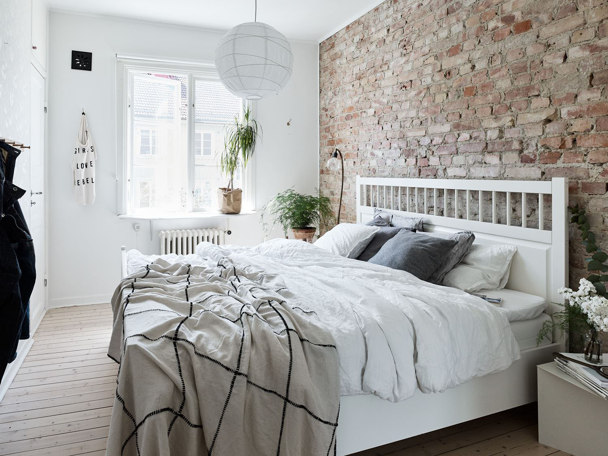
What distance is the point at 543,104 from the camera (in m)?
2.47

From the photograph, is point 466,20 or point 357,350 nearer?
point 357,350

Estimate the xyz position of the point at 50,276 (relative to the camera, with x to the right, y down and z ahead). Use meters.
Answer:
(-2.47, 0.47, 4.31)

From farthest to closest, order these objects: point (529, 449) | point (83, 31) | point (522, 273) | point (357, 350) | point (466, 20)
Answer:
point (83, 31), point (466, 20), point (522, 273), point (529, 449), point (357, 350)

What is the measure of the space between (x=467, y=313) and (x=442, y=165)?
61.0 inches

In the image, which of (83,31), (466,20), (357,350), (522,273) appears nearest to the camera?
(357,350)

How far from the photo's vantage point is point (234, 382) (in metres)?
1.52

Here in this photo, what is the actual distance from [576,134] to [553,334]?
1.04m

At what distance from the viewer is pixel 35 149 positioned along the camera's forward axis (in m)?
3.79

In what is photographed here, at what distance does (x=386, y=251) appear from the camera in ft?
9.68

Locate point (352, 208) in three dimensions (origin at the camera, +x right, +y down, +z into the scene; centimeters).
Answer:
(50, -20, 462)

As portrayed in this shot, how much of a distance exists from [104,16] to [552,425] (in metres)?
4.86

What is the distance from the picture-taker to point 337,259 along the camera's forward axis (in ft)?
10.1

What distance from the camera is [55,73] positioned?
166 inches

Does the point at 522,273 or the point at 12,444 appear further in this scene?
the point at 522,273

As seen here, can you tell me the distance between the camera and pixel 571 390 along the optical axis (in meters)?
1.91

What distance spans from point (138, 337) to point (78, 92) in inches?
140

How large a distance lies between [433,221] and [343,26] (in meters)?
2.52

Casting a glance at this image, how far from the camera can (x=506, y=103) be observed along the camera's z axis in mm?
2707

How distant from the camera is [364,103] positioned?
14.1 feet

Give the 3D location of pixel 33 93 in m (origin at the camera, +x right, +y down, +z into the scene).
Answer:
(-2.22, -1.10, 3.63)

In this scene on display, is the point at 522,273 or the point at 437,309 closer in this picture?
the point at 437,309

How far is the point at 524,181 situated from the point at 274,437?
1.96 meters
